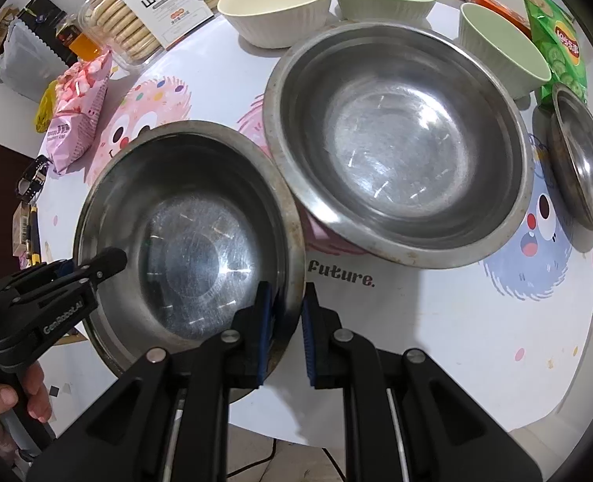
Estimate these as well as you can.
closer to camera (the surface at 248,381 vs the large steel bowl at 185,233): The surface at 248,381.
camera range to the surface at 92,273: 0.121 m.
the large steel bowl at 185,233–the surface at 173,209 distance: 0.023 m.
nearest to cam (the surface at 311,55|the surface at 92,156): The surface at 311,55.
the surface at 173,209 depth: 0.171 m.
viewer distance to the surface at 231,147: 0.123 m.
